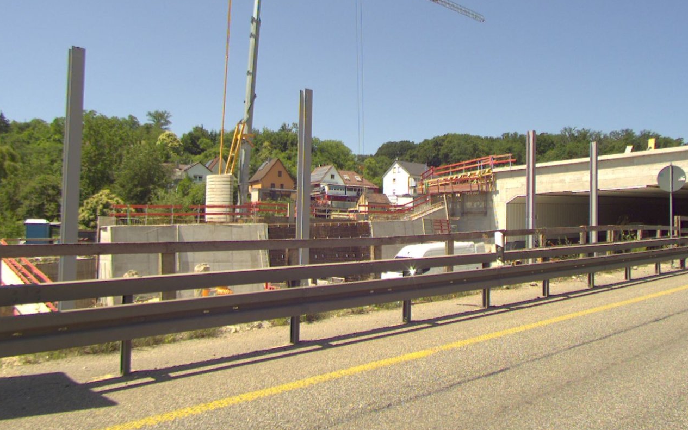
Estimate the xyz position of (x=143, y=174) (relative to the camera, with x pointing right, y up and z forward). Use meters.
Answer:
(-24.74, 4.88, 65.88)

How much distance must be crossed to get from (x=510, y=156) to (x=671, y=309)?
132 feet

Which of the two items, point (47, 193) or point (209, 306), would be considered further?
point (47, 193)

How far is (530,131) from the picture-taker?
19.1 m

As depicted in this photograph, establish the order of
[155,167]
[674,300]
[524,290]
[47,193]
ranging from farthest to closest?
[155,167], [47,193], [524,290], [674,300]

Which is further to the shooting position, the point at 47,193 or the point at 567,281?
the point at 47,193

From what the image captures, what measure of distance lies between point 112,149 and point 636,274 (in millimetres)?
77151

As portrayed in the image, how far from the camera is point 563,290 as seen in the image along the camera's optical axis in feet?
36.0

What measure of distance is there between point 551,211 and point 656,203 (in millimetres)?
27041

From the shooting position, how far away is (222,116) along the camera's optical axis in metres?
46.3

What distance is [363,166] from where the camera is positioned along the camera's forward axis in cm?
5742

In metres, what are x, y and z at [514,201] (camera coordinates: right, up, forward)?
(15.12, 1.16, 48.59)

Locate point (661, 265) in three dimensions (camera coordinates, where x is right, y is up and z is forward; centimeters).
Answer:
(922, -142, 1604)

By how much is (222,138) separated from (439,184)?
21.3m

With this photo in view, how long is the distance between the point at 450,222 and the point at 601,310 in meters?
41.2

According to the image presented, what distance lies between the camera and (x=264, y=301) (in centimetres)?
2988

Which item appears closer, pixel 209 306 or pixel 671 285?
pixel 671 285

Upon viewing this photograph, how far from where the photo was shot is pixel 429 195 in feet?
179

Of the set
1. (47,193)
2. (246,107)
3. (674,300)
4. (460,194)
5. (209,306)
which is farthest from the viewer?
(47,193)

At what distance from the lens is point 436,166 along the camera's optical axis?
5468cm

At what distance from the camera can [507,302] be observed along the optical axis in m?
9.39

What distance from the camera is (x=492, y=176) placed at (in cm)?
4892

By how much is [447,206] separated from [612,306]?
40.8 m
